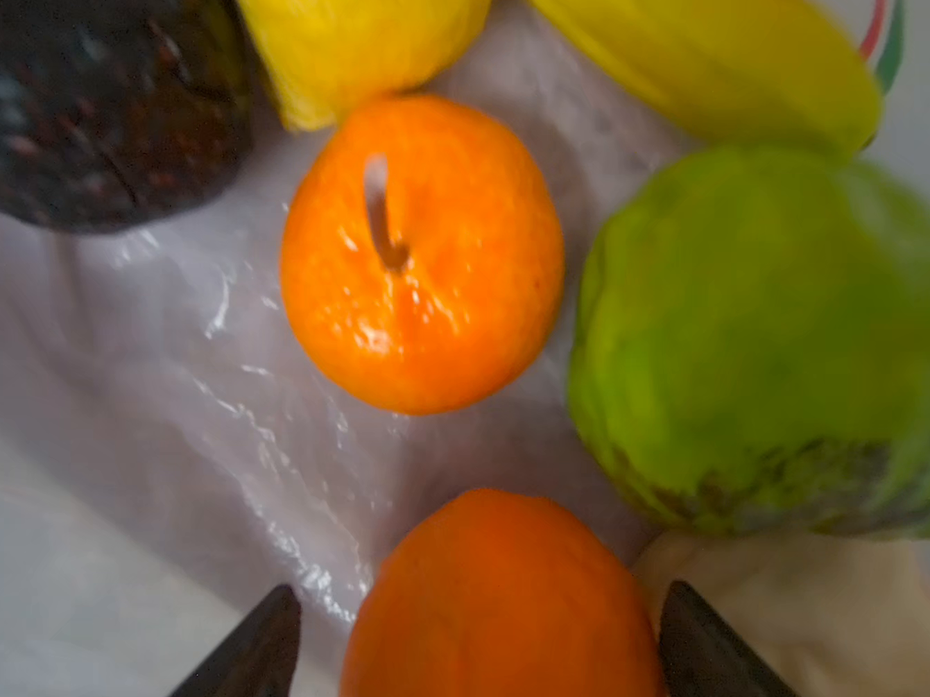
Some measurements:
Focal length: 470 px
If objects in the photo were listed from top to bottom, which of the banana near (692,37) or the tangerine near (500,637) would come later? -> the tangerine
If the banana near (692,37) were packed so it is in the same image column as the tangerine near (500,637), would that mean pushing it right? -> no
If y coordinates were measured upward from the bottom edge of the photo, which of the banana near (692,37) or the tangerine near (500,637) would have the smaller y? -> the tangerine
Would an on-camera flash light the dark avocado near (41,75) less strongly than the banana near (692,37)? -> no
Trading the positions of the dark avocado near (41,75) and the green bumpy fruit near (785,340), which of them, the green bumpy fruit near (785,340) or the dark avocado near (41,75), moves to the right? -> the dark avocado
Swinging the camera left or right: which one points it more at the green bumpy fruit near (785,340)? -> right
